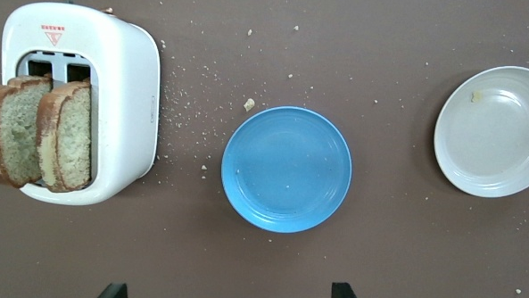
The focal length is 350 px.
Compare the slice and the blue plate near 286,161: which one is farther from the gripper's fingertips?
blue plate
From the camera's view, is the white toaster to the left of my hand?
yep
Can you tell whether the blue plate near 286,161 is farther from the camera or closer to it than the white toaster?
farther
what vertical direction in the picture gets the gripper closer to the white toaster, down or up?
up
